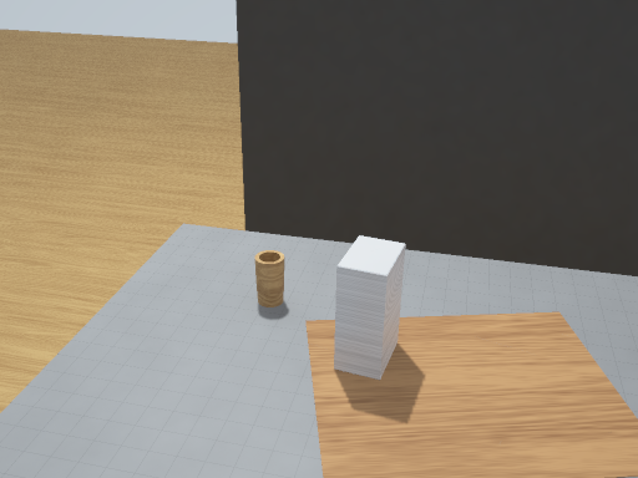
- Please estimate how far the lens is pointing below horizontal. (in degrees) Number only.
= 27
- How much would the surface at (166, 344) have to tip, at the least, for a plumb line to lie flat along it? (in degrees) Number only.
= 90
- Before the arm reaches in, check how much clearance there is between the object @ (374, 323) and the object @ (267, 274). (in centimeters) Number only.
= 9.2
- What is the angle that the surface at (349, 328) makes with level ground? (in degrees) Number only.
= 90
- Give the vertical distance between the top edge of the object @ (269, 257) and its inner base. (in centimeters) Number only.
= 5.1
